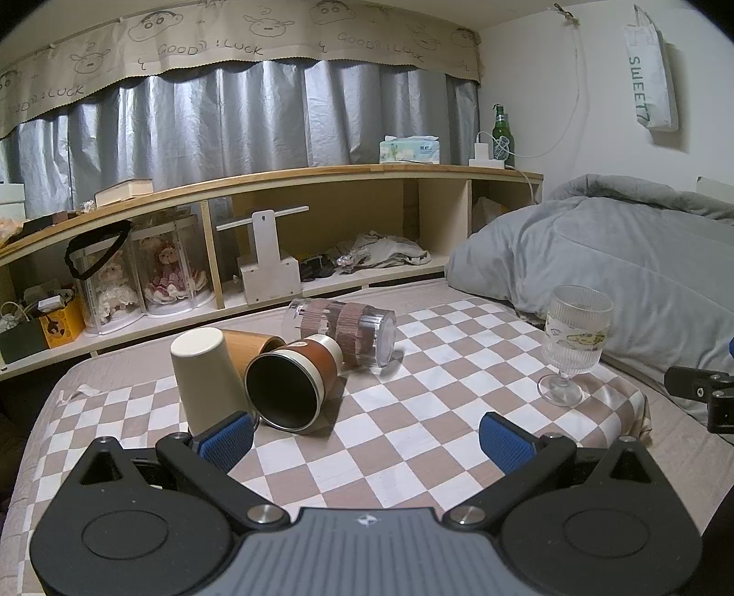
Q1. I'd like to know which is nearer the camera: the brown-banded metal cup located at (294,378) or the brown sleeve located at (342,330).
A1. the brown-banded metal cup

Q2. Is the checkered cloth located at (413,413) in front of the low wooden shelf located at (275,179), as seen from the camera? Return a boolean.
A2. true

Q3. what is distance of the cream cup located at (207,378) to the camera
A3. 288 mm

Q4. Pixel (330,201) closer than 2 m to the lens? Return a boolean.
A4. true

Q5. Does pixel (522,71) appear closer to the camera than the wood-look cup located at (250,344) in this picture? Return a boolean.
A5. false

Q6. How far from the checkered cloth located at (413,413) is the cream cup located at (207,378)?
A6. 209 mm

